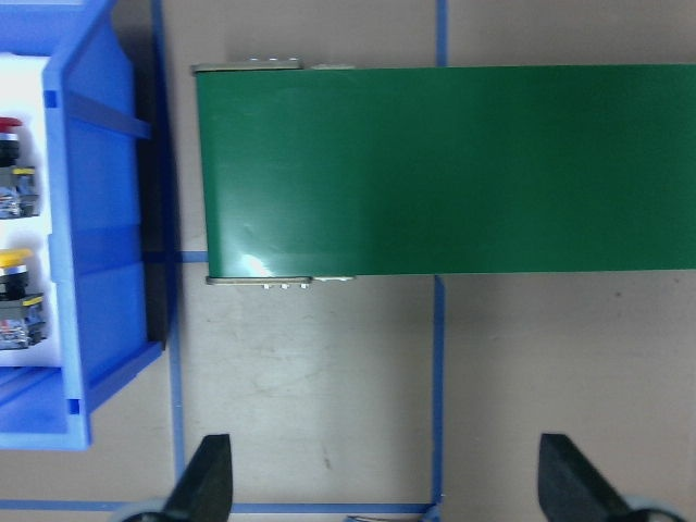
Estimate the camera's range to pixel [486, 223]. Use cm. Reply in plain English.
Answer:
Around 37.7 cm.
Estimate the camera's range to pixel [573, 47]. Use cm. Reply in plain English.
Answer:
Around 42.8 cm.
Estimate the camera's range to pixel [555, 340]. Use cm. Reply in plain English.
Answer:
Around 45.8 cm.
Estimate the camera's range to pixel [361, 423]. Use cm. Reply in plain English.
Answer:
Around 46.7 cm.
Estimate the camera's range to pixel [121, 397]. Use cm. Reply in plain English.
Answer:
Around 46.4 cm.
